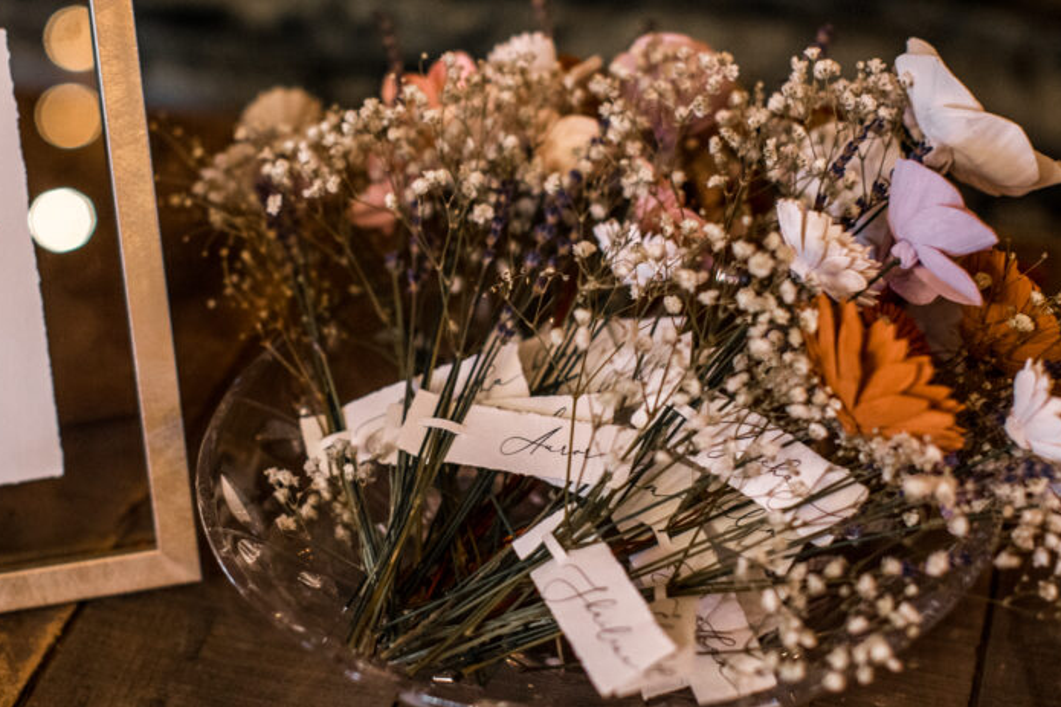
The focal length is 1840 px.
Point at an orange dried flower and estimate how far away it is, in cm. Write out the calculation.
Pixel: (881, 377)
Endpoints: (815, 310), (959, 449)
Apparent size = √((959 - 815)² + (449 - 310)²) = 200 px
Physical size ≈ 6.7 cm
Depth = focal length · physical size / apparent size = 1840 · 6.7 / 200 = 61.6 cm
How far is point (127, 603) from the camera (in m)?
0.754
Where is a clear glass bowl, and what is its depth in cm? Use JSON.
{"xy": [333, 576], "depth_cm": 70.0}
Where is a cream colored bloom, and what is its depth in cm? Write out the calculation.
Pixel: (971, 130)
Endpoints: (896, 58), (1034, 190)
Apparent size = √((1034 - 896)² + (190 - 58)²) = 191 px
Physical size ≈ 7.0 cm
Depth = focal length · physical size / apparent size = 1840 · 7.0 / 191 = 67.4 cm
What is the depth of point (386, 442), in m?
0.689
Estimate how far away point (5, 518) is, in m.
0.765
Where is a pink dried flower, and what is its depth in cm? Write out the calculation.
Pixel: (933, 235)
Endpoints: (913, 161), (951, 300)
Apparent size = √((951 - 913)² + (300 - 161)²) = 144 px
Physical size ≈ 5.1 cm
Depth = focal length · physical size / apparent size = 1840 · 5.1 / 144 = 65.2 cm
